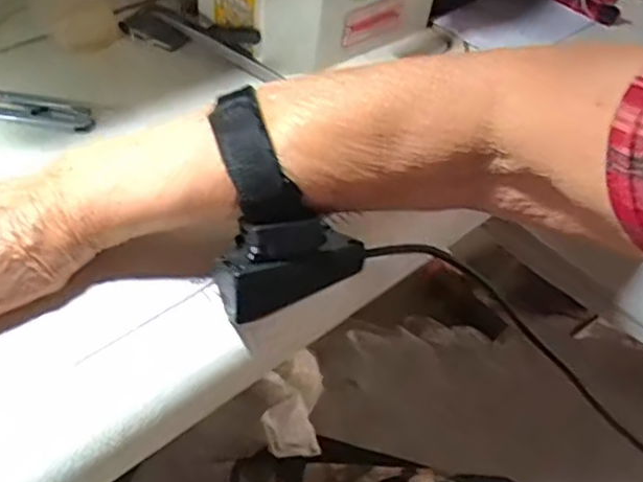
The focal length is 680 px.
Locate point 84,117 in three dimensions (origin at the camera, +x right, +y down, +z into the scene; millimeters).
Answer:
(-142, -74, 400)

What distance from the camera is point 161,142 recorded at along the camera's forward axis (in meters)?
0.313

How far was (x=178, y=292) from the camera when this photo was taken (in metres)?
0.335

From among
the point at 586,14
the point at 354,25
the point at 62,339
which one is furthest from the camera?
the point at 586,14

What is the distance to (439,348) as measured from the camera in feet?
2.939

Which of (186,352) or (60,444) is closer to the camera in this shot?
(60,444)

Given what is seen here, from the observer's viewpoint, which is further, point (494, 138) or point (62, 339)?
point (62, 339)

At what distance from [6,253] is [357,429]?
683 mm

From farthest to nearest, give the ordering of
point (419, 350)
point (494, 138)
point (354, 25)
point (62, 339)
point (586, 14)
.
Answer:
point (419, 350), point (586, 14), point (354, 25), point (62, 339), point (494, 138)

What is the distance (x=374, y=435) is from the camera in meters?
0.891

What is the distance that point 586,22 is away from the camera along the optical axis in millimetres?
513

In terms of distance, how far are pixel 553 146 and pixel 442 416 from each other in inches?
26.46

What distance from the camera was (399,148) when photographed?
0.293 metres

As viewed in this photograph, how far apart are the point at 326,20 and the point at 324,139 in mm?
171

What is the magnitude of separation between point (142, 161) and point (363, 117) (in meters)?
0.103

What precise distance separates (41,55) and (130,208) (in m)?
0.200

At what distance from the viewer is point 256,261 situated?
1.012 feet

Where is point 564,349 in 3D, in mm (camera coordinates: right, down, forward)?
(300, 135, 857)

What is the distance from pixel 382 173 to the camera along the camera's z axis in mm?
300

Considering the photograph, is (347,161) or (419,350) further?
(419,350)

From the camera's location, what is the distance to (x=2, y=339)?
0.309 m

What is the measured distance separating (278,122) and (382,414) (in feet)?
2.170

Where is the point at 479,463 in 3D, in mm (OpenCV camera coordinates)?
(199, 281, 868)
